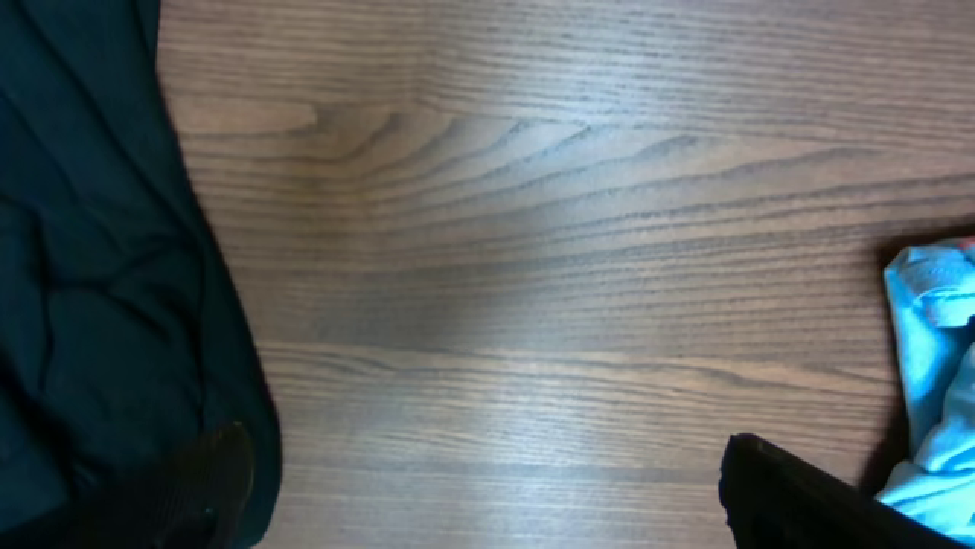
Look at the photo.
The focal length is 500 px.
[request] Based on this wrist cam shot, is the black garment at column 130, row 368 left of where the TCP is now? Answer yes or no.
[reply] yes
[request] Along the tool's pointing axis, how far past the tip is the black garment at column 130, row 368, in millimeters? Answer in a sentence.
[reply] Along the tool axis, the black garment at column 130, row 368 sits beyond the tool tip by 136 millimeters.
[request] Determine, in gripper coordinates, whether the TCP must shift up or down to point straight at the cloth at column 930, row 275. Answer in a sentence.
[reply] For pointing at the cloth at column 930, row 275, the required vertical shift in the gripper's frame is down.
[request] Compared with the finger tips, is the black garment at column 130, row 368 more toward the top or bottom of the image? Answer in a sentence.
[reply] The black garment at column 130, row 368 is nearer the top of the image than the finger tips.
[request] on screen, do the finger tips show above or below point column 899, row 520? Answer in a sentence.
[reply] In the image, the finger tips are above point column 899, row 520.
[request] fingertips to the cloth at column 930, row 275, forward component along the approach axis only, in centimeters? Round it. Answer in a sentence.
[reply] Projected onto the approach axis, the distance from the fingertips to the cloth at column 930, row 275 comes to 15 centimeters.
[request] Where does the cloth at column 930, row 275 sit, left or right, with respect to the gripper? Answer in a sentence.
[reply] Horizontally, the cloth at column 930, row 275 is offset from the gripper to the right.
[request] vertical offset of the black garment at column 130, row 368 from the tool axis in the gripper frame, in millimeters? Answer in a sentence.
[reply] In gripper coordinates, the vertical correction needed to align with the black garment at column 130, row 368 is 82 millimeters down.
